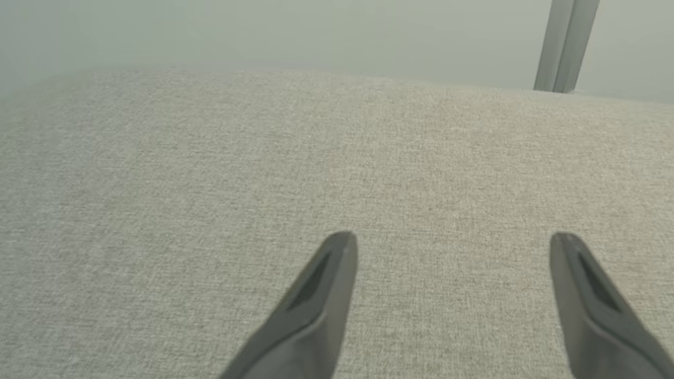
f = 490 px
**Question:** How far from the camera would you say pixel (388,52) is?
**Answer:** 73.7 cm

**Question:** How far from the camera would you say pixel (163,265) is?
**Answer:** 23.9 cm

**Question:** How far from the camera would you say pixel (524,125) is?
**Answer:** 34.4 cm

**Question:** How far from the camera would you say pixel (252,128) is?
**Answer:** 34.3 cm

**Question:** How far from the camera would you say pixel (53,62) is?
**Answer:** 85.4 cm

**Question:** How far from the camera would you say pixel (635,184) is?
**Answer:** 27.1 cm

